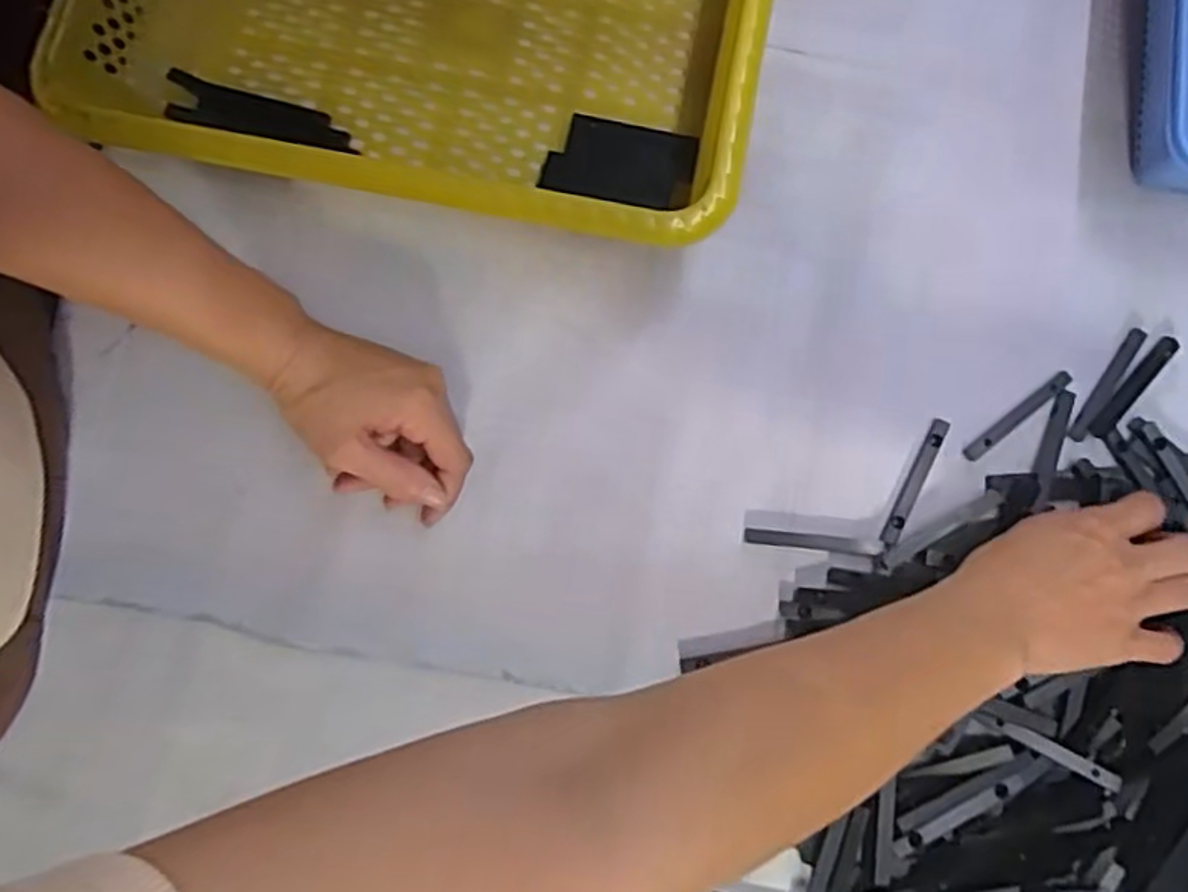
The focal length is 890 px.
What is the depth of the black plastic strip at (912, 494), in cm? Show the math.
Endpoints: (941, 419), (880, 552)
Actual span ≈ 8.2 cm
Span in the image = √((941 − 880)² + (552 − 419)²) = 146 px
Distance from the camera = focal length × actual span / span in the image = 890 × 8.2 / 146 = 50.0 cm
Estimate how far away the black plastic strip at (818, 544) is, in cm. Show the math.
Endpoints: (743, 533), (877, 549)
Actual span ≈ 7.4 cm
Span in the image = √((877 − 743)² + (549 − 533)²) = 135 px
Distance from the camera = focal length × actual span / span in the image = 890 × 7.4 / 135 = 48.8 cm
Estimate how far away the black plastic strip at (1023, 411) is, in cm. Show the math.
Endpoints: (964, 458), (1069, 375)
Actual span ≈ 7.7 cm
Span in the image = √((1069 − 964)² + (458 − 375)²) = 134 px
Distance from the camera = focal length × actual span / span in the image = 890 × 7.7 / 134 = 51.1 cm
